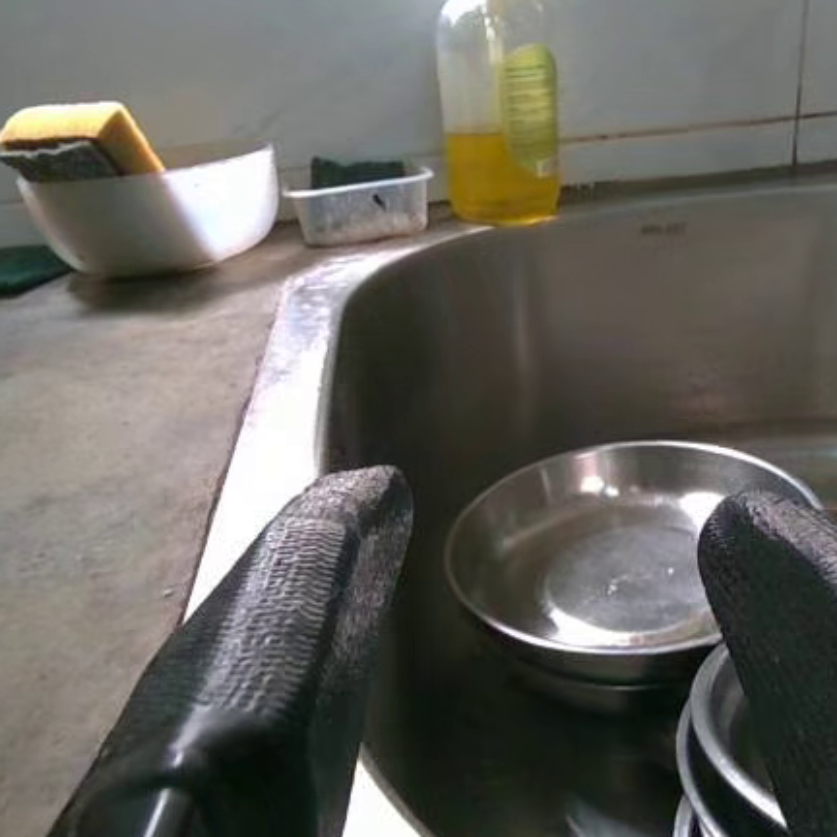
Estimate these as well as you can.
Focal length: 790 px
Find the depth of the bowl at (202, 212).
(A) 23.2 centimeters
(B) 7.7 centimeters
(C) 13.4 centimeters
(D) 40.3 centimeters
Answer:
(D) 40.3 centimeters
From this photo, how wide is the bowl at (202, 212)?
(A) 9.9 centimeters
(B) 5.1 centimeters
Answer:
(B) 5.1 centimeters
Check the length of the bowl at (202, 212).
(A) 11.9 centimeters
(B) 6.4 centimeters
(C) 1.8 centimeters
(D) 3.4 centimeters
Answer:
(A) 11.9 centimeters
